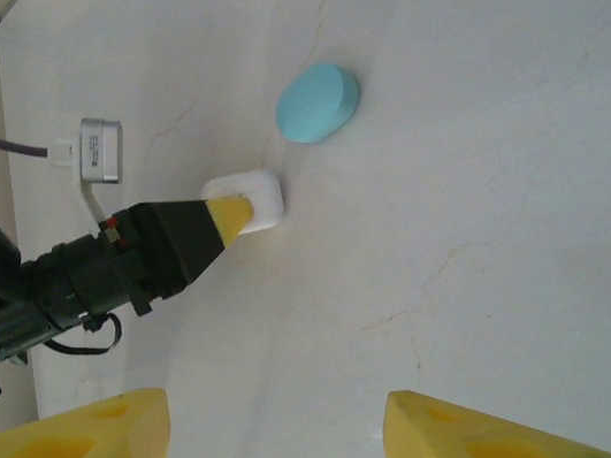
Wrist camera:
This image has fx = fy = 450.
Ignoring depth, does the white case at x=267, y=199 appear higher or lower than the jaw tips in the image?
higher

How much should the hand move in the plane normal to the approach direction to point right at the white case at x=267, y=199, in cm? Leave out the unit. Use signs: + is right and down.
-0.6, 4.4

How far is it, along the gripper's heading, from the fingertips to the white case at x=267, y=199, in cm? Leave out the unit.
24.5

